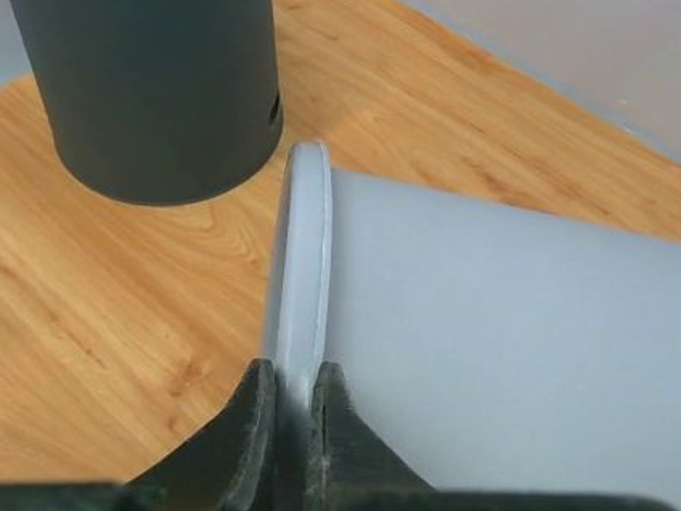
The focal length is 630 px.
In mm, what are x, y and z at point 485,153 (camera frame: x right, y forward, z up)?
(122, 533, 85)

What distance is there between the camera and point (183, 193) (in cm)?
47.1

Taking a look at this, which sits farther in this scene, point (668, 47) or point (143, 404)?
point (668, 47)

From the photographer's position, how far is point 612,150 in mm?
546

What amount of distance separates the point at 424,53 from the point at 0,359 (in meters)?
0.447

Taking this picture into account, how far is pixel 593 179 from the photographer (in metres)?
0.525

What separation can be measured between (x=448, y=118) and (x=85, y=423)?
381mm

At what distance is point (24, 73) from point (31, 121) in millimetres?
75

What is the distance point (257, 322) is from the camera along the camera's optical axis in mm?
424

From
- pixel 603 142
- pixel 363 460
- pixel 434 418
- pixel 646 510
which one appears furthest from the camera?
pixel 603 142

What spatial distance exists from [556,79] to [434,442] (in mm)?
515

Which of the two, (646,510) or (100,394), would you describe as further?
(100,394)

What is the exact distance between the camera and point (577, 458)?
15.2 centimetres

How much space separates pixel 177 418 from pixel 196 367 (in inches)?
1.43

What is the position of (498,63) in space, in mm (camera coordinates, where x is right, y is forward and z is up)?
(149, 603, 180)

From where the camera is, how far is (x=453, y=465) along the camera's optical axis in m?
0.144

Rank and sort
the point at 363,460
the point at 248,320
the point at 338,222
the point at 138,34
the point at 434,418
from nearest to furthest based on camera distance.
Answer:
1. the point at 363,460
2. the point at 434,418
3. the point at 338,222
4. the point at 138,34
5. the point at 248,320

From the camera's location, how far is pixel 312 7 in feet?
2.077

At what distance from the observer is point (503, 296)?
0.549ft

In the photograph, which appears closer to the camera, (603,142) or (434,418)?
(434,418)

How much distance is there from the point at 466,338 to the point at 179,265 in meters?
0.323

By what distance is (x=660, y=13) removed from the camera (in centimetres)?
49.0

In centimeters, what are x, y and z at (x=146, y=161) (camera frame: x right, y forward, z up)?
(-13.7, 44.4, 6.6)
